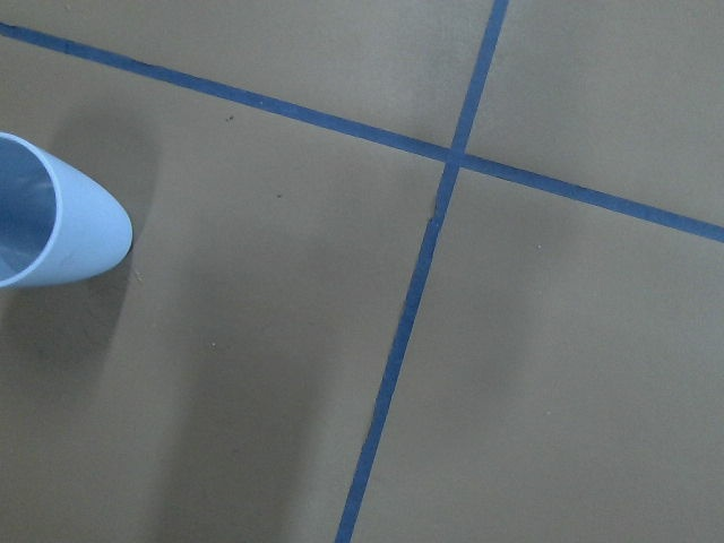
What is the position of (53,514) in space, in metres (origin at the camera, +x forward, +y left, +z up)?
(0.358, 0.213, -0.168)

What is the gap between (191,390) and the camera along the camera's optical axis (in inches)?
14.21

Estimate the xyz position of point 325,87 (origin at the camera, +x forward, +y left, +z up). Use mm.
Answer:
(370, 27, 129)

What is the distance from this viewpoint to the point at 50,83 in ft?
1.224

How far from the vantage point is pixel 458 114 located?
36.8 cm

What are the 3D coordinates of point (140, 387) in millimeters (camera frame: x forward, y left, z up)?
(362, 154, -81)

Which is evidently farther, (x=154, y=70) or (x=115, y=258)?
(x=154, y=70)

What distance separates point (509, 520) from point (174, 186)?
326mm

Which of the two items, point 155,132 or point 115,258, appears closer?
point 115,258

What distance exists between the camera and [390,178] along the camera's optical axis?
366 mm

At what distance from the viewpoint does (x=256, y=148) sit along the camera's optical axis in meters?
0.369

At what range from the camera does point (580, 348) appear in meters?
0.358

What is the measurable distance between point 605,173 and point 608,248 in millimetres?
52

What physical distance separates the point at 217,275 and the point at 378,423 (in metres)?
0.151

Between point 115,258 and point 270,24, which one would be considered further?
point 270,24

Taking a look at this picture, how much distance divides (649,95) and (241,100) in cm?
28.7

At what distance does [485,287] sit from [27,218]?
31.7 cm

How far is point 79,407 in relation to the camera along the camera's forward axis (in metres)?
0.362

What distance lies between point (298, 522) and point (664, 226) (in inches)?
12.72

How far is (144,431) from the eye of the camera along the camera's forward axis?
0.360 meters

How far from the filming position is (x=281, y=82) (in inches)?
14.60
